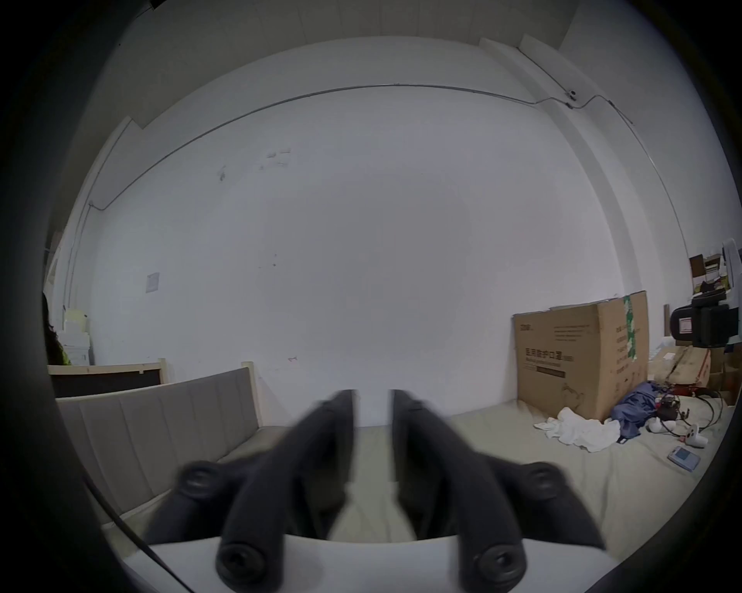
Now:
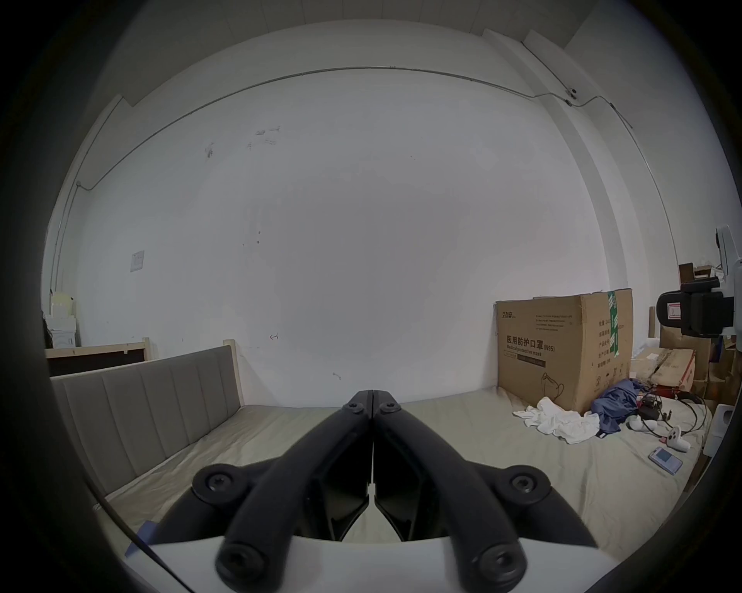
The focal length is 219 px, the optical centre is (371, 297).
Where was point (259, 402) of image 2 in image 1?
[277, 423]
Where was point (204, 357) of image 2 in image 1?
[222, 379]
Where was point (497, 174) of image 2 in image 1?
[506, 186]
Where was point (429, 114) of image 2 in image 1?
[436, 130]
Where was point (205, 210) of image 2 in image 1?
[219, 233]
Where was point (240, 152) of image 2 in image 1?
[251, 175]
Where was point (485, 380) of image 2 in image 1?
[505, 394]
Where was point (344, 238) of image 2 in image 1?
[360, 258]
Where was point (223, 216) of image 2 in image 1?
[238, 239]
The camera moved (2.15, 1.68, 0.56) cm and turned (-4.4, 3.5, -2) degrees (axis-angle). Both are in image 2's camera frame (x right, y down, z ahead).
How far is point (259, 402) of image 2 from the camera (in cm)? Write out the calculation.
Same point in image 1: (277, 423)
Lens distortion: too large to triangulate
Depth ≈ 107.0 cm
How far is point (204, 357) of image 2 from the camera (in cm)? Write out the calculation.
Same point in image 1: (222, 379)
Lens distortion: too large to triangulate
Depth ≈ 79.4 cm
